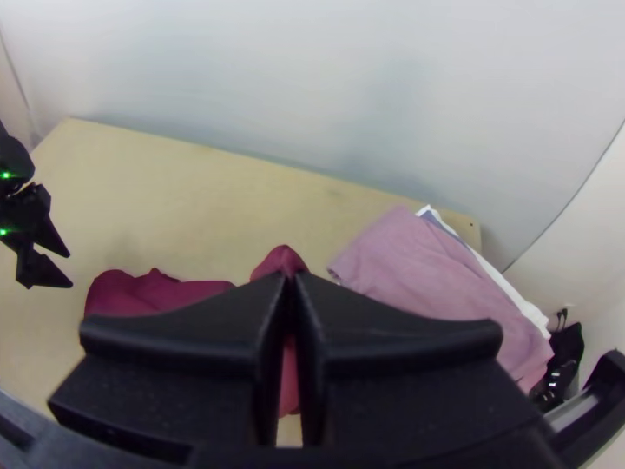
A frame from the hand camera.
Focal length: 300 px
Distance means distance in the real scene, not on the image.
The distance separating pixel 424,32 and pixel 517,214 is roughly 51.6 cm.
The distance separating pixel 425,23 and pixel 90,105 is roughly 89.3 cm.
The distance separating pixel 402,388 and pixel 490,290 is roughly 33.5 cm.
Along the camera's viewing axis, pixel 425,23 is 35.8 cm out.
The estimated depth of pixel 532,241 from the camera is 69.4 cm.
